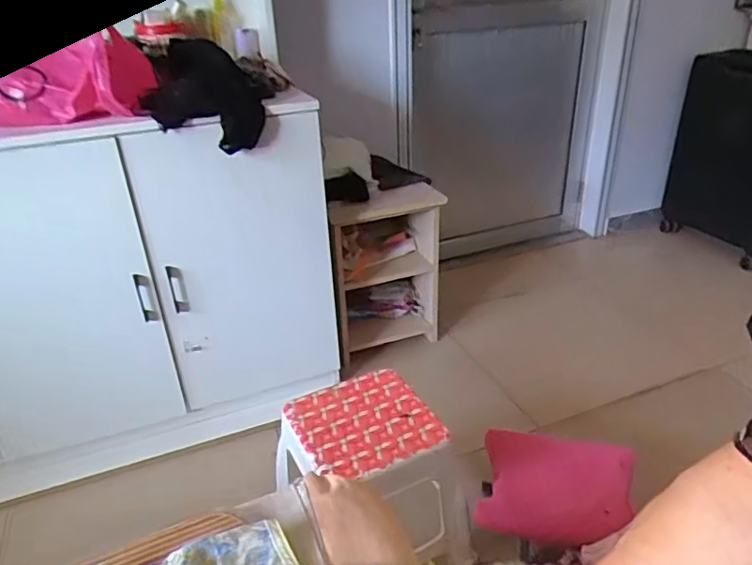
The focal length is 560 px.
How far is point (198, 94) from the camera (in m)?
1.17
